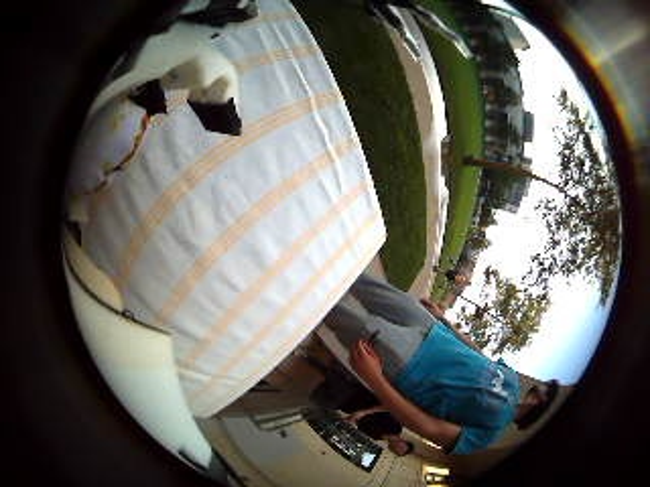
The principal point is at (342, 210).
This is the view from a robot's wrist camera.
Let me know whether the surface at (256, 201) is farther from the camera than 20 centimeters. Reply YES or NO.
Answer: NO
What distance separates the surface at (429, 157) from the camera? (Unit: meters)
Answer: 2.129 meters
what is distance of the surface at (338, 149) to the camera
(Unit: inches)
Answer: 6.9 inches
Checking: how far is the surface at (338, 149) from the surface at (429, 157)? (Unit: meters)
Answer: 2.632 meters
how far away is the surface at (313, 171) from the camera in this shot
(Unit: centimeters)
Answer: 16.3 centimeters
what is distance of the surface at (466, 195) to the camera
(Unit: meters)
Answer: 4.222 meters
